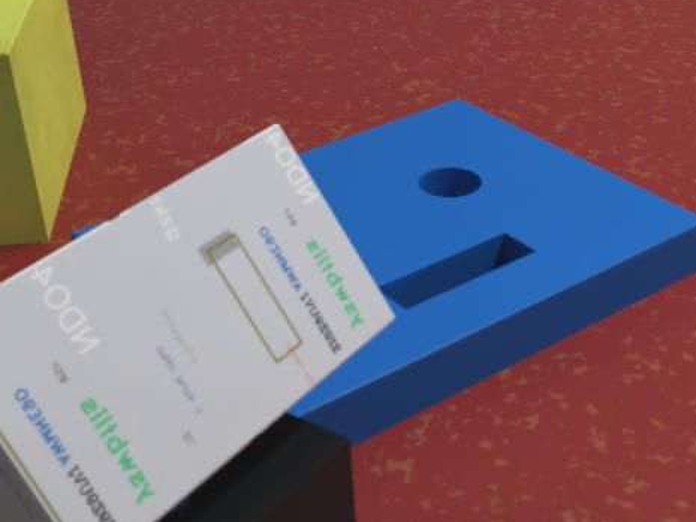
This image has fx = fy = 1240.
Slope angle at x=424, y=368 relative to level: 90 deg
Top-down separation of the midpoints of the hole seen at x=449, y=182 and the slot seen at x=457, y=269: 55 mm
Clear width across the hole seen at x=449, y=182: 21 mm
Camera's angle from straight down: 59 deg
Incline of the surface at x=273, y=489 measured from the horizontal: 0 deg
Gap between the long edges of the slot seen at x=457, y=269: 14 mm
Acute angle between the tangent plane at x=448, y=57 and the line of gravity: 90 deg
